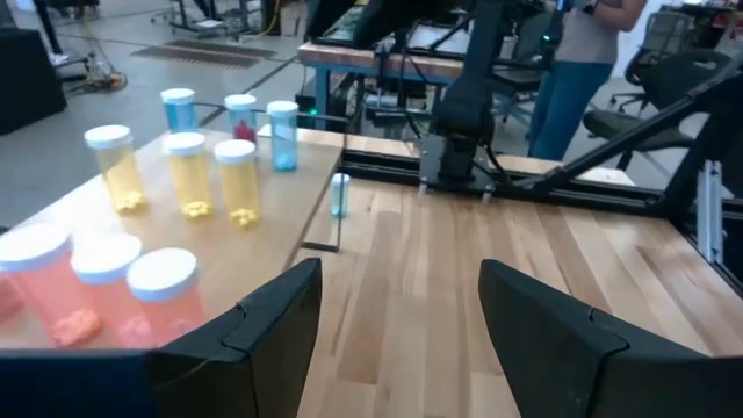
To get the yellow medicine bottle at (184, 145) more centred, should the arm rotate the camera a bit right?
no

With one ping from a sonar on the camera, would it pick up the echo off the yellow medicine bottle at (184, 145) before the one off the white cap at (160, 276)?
no

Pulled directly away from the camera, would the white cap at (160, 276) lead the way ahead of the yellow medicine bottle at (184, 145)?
no

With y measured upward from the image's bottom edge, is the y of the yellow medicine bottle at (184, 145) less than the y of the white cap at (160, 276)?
no

